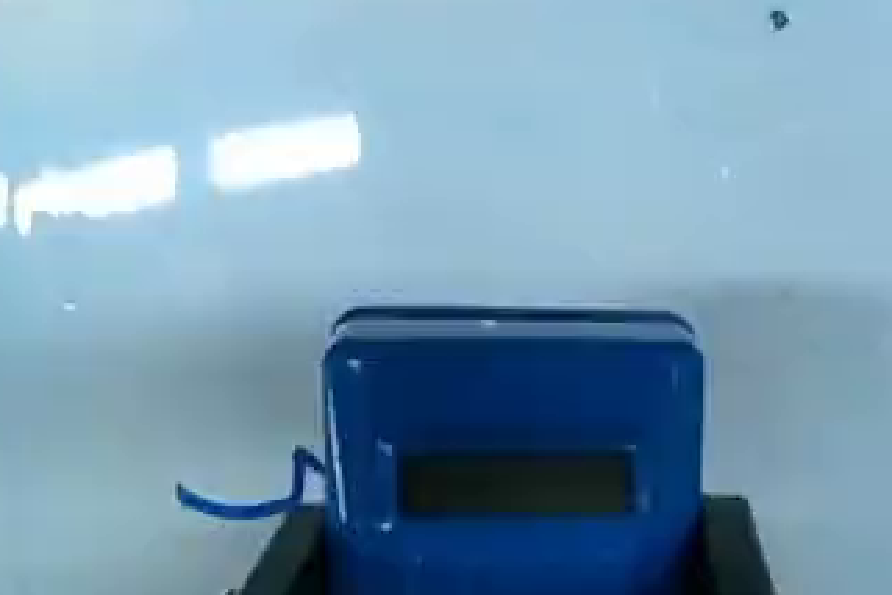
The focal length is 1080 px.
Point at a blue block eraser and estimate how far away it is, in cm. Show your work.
Location: (515, 449)
Edges: (329, 565), (684, 565)
Apparent size = 684 - 329 = 355 px
True size ~ 4.6 cm
Depth = focal length * true size / apparent size = 1080 * 4.6 / 355 = 14.0 cm
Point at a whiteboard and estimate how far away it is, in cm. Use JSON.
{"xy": [854, 107], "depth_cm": 21.4}
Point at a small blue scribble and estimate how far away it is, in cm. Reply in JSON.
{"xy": [298, 462], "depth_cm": 23.5}
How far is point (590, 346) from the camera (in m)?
0.141
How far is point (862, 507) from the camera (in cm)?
21.4
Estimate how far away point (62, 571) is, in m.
0.246
